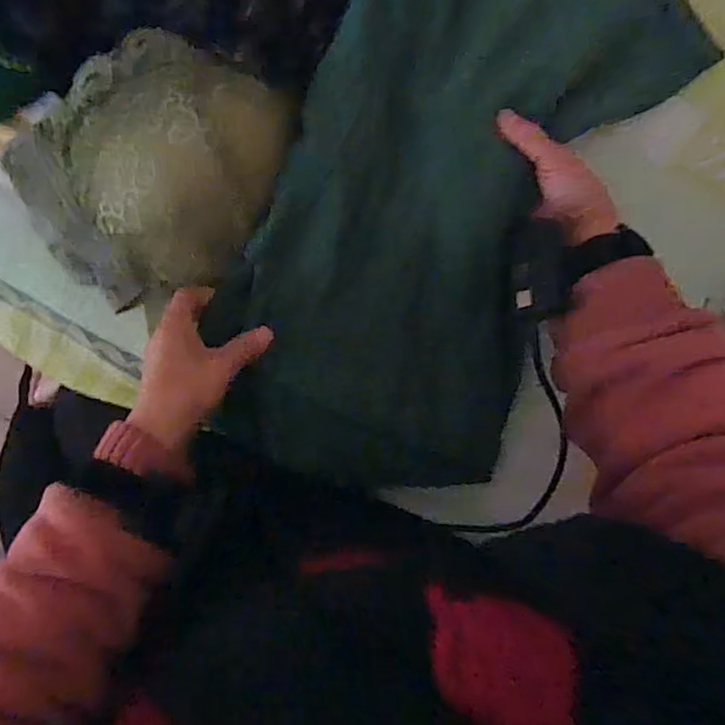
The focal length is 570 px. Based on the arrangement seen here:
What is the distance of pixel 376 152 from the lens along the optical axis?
408 mm

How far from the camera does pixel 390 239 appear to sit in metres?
0.435

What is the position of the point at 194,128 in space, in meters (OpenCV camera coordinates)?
(-0.107, -0.149, 0.340)

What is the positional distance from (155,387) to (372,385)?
169 millimetres

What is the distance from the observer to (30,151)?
1.177 feet

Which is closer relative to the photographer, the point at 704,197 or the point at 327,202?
the point at 327,202

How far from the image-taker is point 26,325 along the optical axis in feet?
1.510

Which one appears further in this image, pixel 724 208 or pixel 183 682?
pixel 724 208

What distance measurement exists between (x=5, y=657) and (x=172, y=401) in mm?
157

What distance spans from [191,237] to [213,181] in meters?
0.043

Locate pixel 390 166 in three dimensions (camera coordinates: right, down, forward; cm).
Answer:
(1.9, -14.5, 41.4)

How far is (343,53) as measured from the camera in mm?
383

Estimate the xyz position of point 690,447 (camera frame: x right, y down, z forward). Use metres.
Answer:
(0.171, 0.043, 0.335)

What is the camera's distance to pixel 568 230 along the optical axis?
429 mm

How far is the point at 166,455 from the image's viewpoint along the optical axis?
345mm

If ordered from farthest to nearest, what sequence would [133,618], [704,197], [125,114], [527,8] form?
[704,197] > [527,8] > [125,114] > [133,618]

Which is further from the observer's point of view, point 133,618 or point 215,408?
point 215,408

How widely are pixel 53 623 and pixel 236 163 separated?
0.285m

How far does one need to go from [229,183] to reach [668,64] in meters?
0.338

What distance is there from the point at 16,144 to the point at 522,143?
1.180ft

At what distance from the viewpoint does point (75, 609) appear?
0.286 metres

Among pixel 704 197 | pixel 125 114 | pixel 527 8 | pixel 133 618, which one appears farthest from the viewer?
pixel 704 197

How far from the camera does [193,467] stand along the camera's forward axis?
36.1cm
